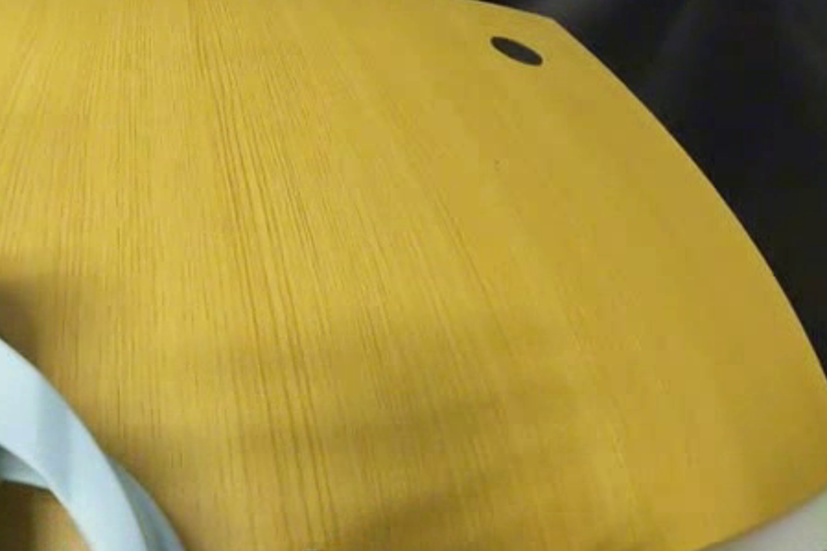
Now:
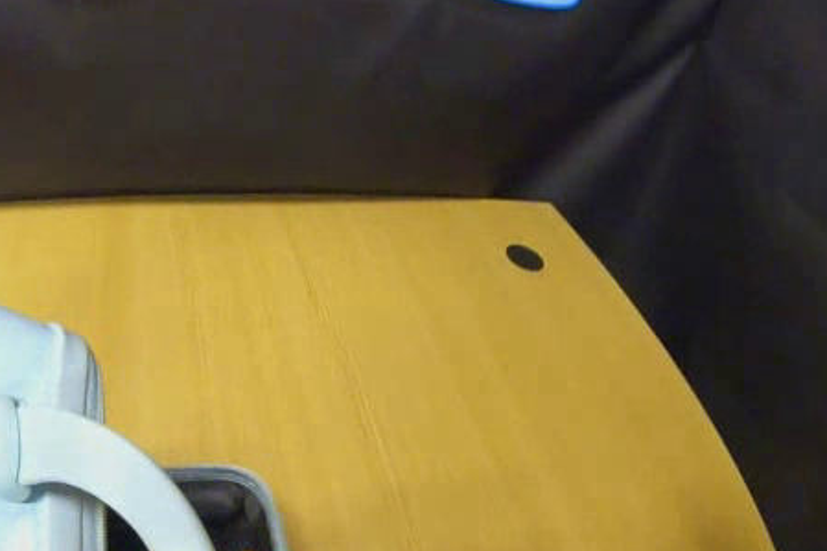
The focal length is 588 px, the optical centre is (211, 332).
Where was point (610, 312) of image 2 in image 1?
[631, 141]
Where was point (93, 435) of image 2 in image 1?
moved
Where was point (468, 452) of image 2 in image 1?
[414, 271]
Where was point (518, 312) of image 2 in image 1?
[514, 107]
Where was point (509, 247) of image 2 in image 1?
[495, 39]
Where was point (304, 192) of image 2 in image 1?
out of view
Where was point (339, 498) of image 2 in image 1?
[166, 321]
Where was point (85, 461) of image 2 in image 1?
moved
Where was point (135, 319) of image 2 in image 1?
out of view
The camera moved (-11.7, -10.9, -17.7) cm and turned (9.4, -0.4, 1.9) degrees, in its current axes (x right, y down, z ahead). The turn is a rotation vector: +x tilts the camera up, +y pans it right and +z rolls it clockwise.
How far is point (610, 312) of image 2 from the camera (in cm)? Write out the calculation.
In image 1: (631, 141)
Lens distortion: too large to triangulate
Estimated depth: about 60.0 cm
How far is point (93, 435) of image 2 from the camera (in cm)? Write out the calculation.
In image 1: it moved, so can't triangulate
Estimated depth: about 14.1 cm
